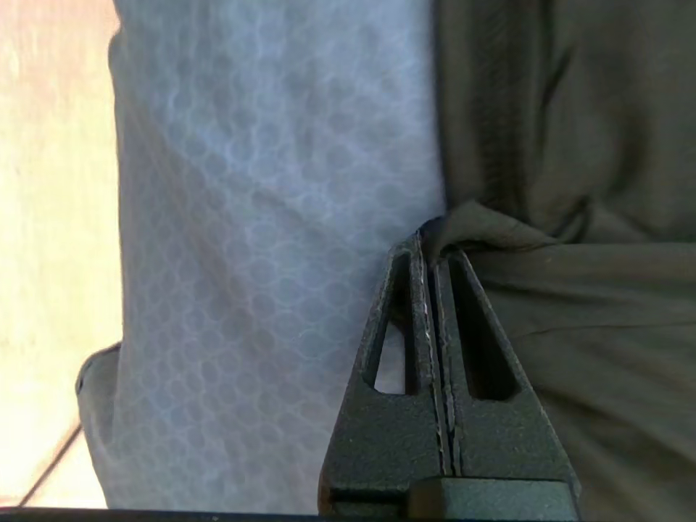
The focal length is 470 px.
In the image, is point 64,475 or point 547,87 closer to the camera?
point 547,87

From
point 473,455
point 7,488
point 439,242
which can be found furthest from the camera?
point 7,488

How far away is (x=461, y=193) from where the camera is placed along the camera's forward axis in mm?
121

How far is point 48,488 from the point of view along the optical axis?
0.630m

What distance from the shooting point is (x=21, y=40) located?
1.953 feet

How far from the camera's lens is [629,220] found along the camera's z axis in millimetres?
130

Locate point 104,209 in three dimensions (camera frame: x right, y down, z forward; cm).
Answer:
(-31.3, -6.6, 63.3)

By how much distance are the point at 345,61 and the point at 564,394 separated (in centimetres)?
10.8

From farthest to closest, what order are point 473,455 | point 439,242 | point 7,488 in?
point 7,488, point 439,242, point 473,455

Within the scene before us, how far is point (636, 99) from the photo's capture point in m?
0.126

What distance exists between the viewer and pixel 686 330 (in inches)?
5.08

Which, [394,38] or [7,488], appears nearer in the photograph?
[394,38]

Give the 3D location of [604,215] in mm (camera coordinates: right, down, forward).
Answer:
(72, -13, 128)

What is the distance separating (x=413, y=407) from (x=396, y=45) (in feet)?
0.286

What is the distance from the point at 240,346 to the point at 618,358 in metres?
0.109

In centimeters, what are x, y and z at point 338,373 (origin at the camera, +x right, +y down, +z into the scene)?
(-0.3, 3.1, 12.8)

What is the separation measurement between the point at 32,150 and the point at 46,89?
7.7 centimetres

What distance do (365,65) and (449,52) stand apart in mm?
21

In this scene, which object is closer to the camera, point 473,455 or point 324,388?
point 473,455

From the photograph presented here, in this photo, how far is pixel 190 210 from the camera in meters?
0.134

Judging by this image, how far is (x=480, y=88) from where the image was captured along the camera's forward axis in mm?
119

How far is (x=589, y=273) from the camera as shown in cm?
12.5

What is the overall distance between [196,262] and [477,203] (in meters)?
0.080
